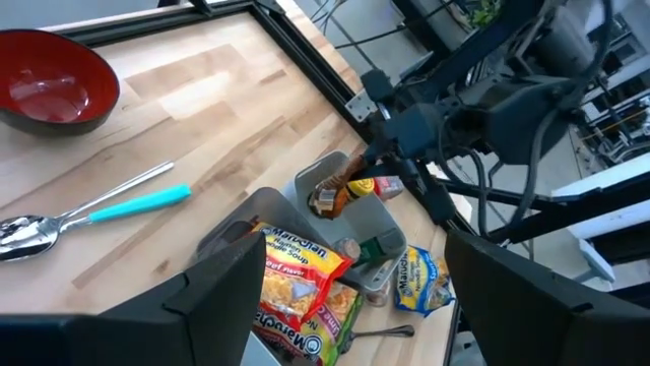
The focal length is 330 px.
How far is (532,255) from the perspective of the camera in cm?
304.7

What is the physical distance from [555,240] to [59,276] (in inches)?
163.64

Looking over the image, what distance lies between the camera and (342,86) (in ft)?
2.426

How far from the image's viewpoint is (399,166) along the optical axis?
36.1cm

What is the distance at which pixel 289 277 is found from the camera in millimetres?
368

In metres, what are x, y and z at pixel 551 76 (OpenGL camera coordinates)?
(0.221, 0.108, -0.320)

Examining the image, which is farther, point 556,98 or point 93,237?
point 93,237

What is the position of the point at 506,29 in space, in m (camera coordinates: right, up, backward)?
(0.267, 0.233, -0.487)

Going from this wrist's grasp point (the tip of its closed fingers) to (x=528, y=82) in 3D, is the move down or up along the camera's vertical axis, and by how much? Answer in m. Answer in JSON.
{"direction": "up", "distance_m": 0.110}

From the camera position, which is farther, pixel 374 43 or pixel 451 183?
pixel 374 43

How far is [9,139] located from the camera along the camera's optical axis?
0.333 meters

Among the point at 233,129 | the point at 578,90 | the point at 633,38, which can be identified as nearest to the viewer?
the point at 578,90

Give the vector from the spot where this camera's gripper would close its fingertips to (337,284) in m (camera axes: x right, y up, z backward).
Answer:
(0.002, -0.103, -0.301)

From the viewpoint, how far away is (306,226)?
1.380 feet

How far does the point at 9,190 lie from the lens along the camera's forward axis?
31.5 cm

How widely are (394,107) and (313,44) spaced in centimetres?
46.5

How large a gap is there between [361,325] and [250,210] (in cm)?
24.3

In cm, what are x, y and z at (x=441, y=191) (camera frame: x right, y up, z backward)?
(12.1, -0.6, -35.0)

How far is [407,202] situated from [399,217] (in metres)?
0.056

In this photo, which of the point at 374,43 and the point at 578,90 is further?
the point at 374,43

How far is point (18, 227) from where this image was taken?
0.955 feet

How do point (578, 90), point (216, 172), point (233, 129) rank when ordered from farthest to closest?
point (233, 129) > point (216, 172) > point (578, 90)

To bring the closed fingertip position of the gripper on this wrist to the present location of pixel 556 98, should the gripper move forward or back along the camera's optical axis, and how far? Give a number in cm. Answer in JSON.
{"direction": "forward", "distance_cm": 15.2}

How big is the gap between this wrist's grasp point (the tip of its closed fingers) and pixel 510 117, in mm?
225

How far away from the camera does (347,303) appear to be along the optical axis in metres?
0.397

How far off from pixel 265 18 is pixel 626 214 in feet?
14.809

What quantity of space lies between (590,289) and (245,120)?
0.527 m
